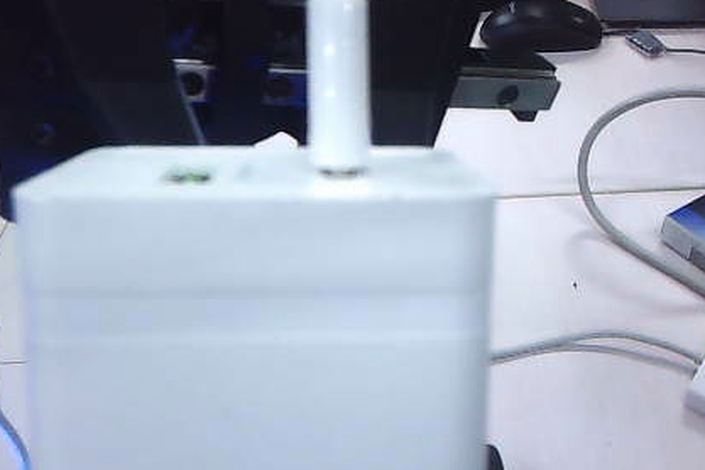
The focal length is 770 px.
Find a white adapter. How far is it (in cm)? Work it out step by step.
Location: (257, 337)
Edges: (29, 366), (486, 366)
Size in pixels = 486 − 29 = 457 px
Physical size ≈ 4.2 cm
Distance from the camera = focal length × physical size ÷ size in pixels = 770 × 4.2 ÷ 457 = 7.1 cm
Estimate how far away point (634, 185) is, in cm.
57.7
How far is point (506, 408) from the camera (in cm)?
44.1
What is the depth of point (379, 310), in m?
0.07
